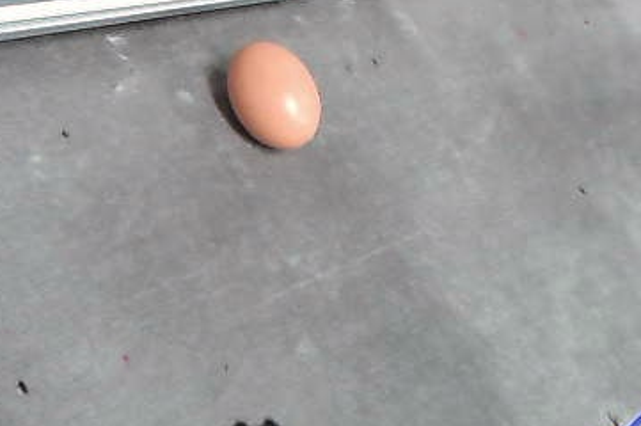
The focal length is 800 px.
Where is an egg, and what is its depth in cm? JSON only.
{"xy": [274, 94], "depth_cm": 40.3}
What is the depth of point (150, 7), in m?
0.402
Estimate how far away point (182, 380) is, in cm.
33.9
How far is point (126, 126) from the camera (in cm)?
38.8
